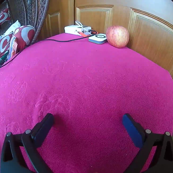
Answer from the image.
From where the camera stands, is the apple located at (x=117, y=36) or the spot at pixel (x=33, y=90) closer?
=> the spot at pixel (x=33, y=90)
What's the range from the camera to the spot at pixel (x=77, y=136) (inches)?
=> ~3.7 inches
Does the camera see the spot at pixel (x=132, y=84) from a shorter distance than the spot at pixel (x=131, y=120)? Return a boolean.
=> false
